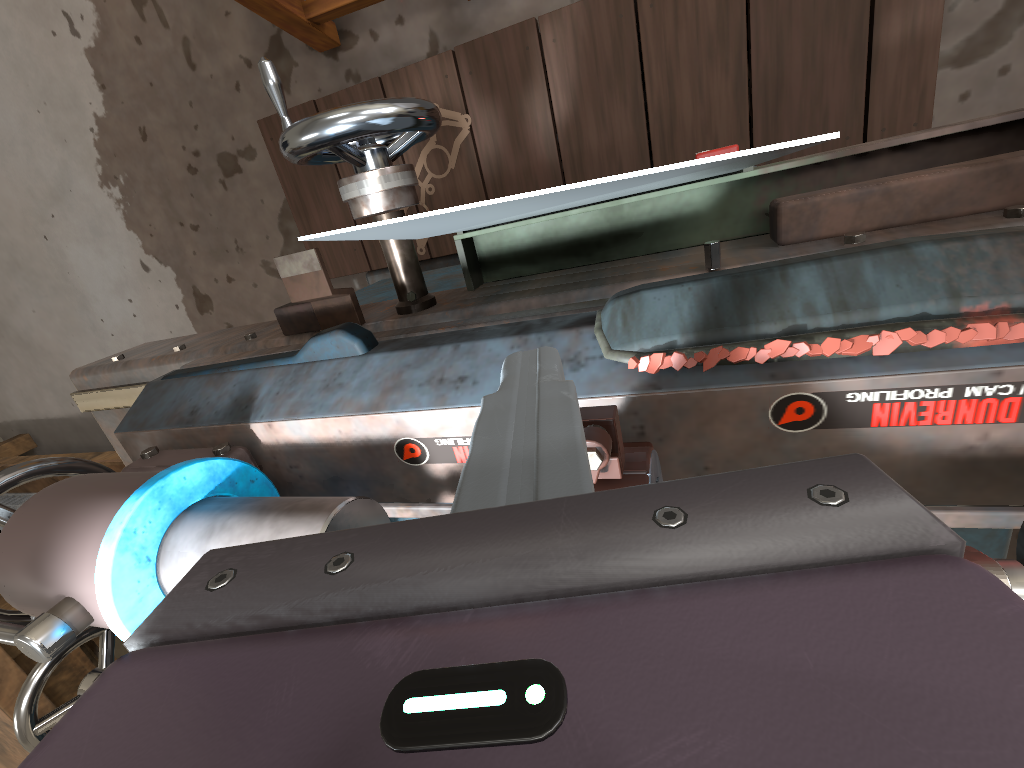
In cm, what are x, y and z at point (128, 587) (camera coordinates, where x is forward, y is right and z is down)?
(25.9, -21.3, 11.3)

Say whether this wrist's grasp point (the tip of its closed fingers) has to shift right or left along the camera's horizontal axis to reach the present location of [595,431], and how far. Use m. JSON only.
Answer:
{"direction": "right", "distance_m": 0.022}

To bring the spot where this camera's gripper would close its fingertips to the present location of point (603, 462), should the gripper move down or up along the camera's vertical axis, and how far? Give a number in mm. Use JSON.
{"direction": "down", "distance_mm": 32}

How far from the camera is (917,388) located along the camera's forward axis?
0.209 meters

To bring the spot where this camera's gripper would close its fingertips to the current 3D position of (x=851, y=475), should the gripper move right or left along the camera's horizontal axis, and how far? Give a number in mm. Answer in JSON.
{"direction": "right", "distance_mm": 38}

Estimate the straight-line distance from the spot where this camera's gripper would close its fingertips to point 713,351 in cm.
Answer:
10.9

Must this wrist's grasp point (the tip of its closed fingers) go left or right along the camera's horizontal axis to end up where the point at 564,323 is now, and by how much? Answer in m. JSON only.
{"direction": "right", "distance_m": 0.024}

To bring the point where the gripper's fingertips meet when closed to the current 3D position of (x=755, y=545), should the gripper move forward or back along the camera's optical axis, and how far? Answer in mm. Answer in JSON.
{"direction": "back", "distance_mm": 128}

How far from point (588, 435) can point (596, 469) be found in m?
0.013

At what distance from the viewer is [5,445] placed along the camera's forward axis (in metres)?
1.999

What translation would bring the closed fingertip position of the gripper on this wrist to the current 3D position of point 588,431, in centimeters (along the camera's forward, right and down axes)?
(-1.0, 1.9, 2.0)

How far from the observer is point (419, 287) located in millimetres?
465

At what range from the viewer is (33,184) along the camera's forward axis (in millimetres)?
1438

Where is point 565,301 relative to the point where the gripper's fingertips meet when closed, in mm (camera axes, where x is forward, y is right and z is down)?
(211, 36, -67)

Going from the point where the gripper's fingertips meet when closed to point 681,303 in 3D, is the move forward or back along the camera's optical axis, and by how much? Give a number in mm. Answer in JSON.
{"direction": "forward", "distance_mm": 76}

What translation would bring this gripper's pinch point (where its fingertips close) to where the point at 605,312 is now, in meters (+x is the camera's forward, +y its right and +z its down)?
(0.098, 0.047, -0.041)

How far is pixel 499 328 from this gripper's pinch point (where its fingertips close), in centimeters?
14.7

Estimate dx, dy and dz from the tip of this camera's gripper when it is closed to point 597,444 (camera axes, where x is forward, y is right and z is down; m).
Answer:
(-0.015, 0.021, 0.025)
